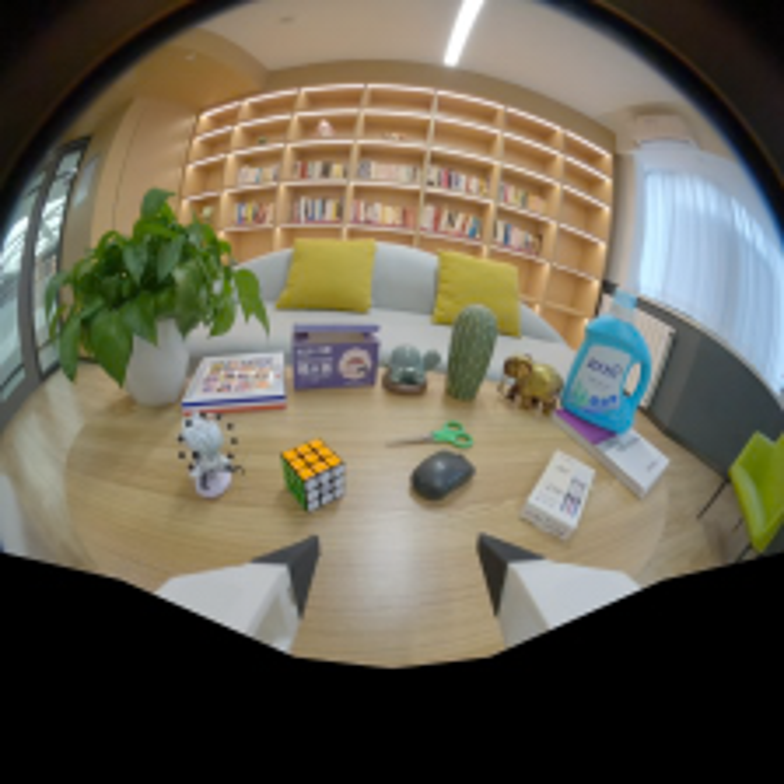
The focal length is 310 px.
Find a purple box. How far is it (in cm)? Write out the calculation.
Location: (323, 355)
Edges: (292, 355), (376, 355)
Apparent size = 376 - 292 = 84 px
Real size: about 15.3 cm
Distance from the camera = focal length * real size / apparent size = 310 * 15.3 / 84 = 56.5 cm
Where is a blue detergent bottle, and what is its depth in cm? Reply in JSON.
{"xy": [610, 348], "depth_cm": 45.7}
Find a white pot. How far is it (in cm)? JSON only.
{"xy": [155, 372], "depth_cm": 39.2}
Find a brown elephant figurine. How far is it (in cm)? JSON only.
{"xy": [533, 386], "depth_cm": 55.2}
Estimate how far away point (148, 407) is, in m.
0.432
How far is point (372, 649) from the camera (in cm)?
18.8
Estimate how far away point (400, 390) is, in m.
0.571
